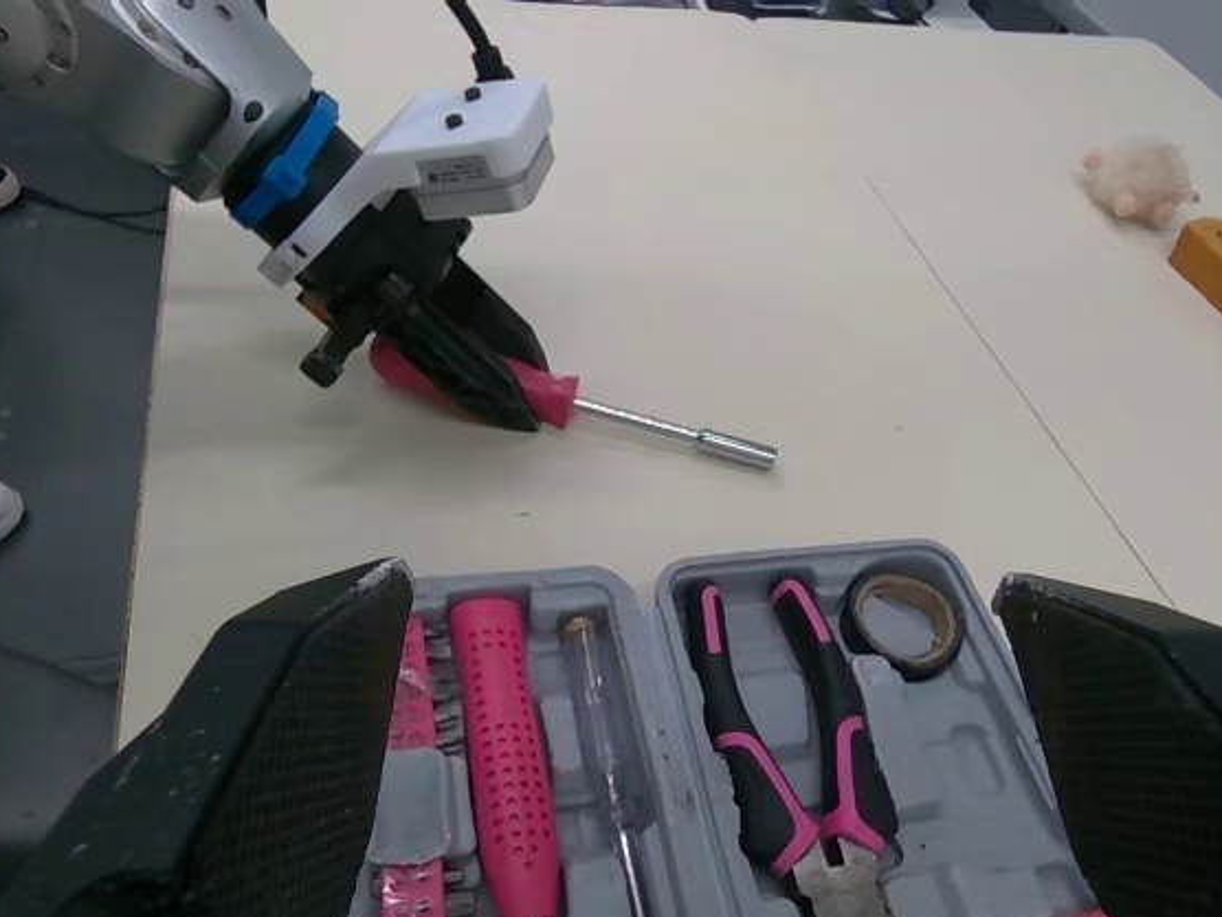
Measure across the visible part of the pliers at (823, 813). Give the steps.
Real size: about 4.8 cm
Endpoints: (738, 838), (888, 795)
Apparent size = sqrt((888 - 738)^2 + (838 - 795)^2) = 156 px
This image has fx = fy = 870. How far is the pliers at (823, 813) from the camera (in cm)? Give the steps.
Depth = focal length * real size / apparent size = 870 * 4.8 / 156 = 26.8 cm
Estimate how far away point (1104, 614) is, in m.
0.081
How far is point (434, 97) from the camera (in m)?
0.293
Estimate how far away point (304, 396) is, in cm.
34.7
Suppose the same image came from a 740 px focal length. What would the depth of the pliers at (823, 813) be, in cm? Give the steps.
Depth = focal length * real size / apparent size = 740 * 4.8 / 156 = 22.8 cm
